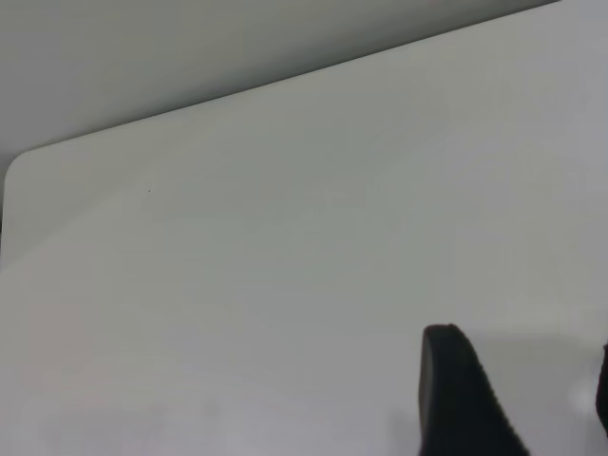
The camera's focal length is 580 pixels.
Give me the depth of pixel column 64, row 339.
Roughly 509 millimeters
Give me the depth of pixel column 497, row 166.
Roughly 433 millimeters
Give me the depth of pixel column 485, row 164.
Roughly 437 millimeters
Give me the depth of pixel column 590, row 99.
Roughly 425 millimeters
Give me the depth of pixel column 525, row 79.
Roughly 448 millimeters
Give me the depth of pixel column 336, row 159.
Roughly 485 millimeters
